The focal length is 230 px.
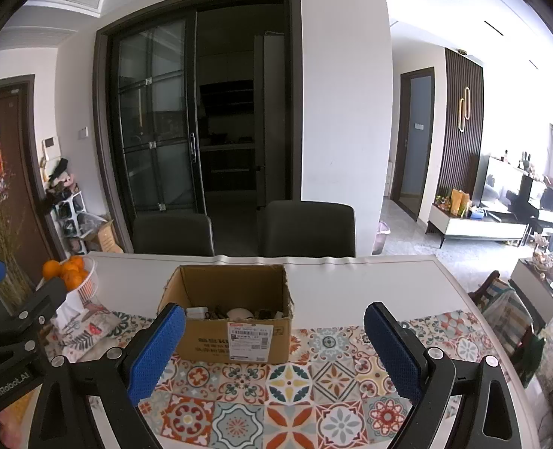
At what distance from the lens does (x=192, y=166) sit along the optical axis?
1.565 meters

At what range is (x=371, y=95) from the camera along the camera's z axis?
1.244 meters

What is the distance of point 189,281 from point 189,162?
1.313 meters

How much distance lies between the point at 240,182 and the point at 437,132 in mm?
2851

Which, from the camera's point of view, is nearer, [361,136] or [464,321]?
[464,321]

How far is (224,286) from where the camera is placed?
0.494m

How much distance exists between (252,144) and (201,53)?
172.8 cm

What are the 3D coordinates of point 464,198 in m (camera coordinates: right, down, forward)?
(2.055, -0.332, 1.906)

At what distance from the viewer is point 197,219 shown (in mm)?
814

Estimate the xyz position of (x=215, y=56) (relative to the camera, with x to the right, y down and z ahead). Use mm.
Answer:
(-893, -2515, 2677)

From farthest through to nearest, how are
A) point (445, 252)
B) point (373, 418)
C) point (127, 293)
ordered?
point (445, 252) → point (127, 293) → point (373, 418)

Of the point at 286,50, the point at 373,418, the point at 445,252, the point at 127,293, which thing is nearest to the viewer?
the point at 373,418

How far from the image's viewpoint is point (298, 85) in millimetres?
1234

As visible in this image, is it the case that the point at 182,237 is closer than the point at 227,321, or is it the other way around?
the point at 227,321

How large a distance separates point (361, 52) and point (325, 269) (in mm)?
1376

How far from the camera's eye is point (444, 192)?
2275mm

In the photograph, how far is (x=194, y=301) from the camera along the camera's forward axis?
51.5cm

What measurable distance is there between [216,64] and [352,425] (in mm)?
3824

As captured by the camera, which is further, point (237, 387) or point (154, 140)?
point (154, 140)

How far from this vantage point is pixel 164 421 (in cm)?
26.9

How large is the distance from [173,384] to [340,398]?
332 millimetres

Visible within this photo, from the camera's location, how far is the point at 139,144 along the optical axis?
1.499m

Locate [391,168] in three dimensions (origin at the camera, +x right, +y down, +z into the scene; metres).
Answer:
(1.898, -0.958, 3.419)
